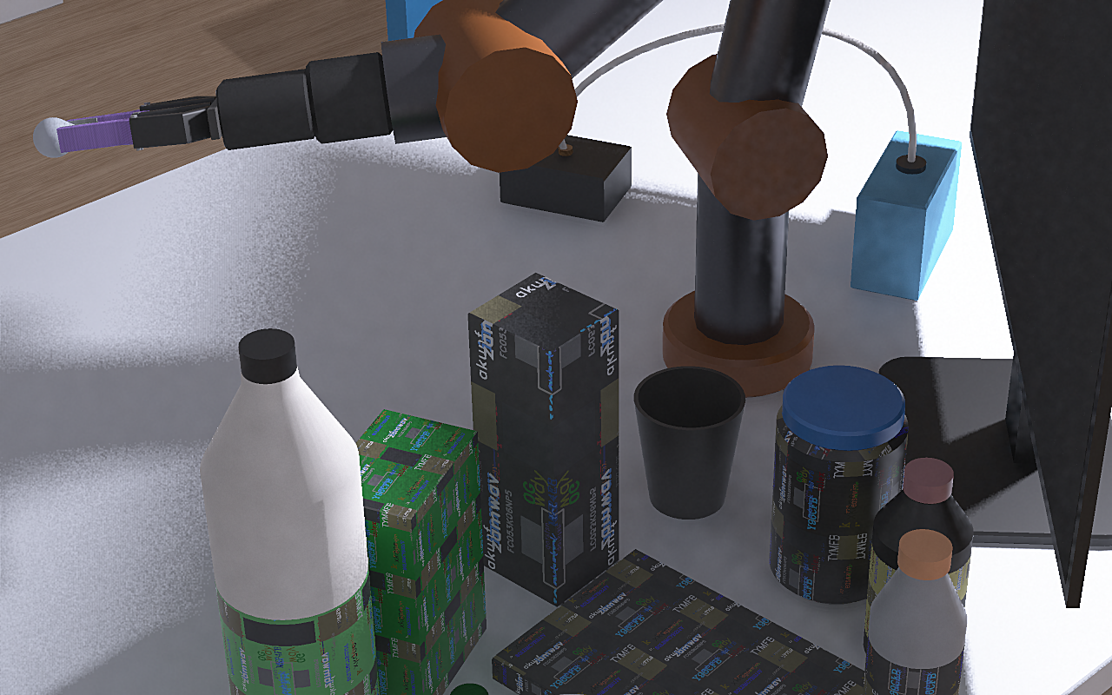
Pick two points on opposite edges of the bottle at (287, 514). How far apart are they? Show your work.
Physical size ≈ 8.6 cm
Edges: (207, 521), (362, 508)
Apparent size = sqrt((362 - 207)^2 + (521 - 508)^2) = 156 px
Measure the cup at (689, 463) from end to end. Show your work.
Physical size ≈ 10.9 cm
Edges: (689, 366), (689, 519)
Apparent size = 519 - 366 = 153 px
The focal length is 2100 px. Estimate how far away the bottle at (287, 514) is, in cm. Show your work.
Distance = focal length * physical size / apparent size = 2100 * 8.6 / 156 = 115.8 cm
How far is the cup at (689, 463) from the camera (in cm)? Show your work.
Distance = focal length * physical size / apparent size = 2100 * 10.9 / 153 = 149.6 cm
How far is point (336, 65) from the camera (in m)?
1.382
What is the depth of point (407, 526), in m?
1.236
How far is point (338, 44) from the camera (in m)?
3.646
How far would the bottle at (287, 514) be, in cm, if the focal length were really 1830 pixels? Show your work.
Distance = focal length * physical size / apparent size = 1830 * 8.6 / 156 = 100.9 cm
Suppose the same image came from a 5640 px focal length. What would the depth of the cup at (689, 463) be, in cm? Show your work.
Distance = focal length * physical size / apparent size = 5640 * 10.9 / 153 = 401.8 cm
